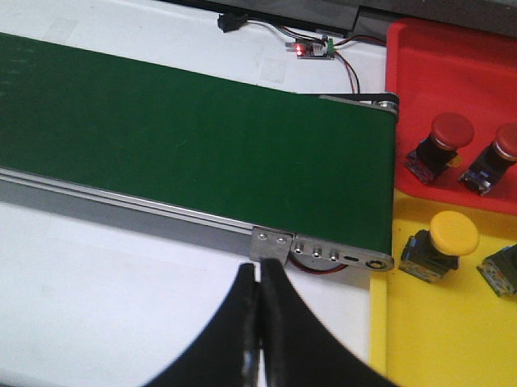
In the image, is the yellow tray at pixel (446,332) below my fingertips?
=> Yes.
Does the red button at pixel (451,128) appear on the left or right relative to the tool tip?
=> With respect to the fingers, the red button at pixel (451,128) is located on the right.
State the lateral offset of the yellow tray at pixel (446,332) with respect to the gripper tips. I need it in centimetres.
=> The arm's lateral step to align the jaws with the yellow tray at pixel (446,332) is 16.0 cm right.
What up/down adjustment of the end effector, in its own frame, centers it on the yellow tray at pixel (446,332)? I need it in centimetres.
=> The TCP, moving up or down in the gripper frame to center on the yellow tray at pixel (446,332), needs to go 17.1 cm down.
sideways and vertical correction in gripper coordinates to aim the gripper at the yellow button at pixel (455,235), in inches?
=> The in-plane displacement from the gripper axis to the yellow button at pixel (455,235) amounts to 5.9 in right and 3.0 in down.
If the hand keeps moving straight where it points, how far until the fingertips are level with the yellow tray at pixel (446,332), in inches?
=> The gripper's remaining advance to be level with the yellow tray at pixel (446,332) is 7.2 in.
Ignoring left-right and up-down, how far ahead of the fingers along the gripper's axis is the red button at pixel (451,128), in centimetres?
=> Counting only the direction the gripper points, the red button at pixel (451,128) is ahead of the jaw tips by 26.0 cm.
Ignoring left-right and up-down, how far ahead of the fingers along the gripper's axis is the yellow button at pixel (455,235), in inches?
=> The approach-axis offset between the TCP and the yellow button at pixel (455,235) is 7.1 in.
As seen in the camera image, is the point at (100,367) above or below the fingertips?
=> The point at (100,367) appears below the fingertips in the camera image.
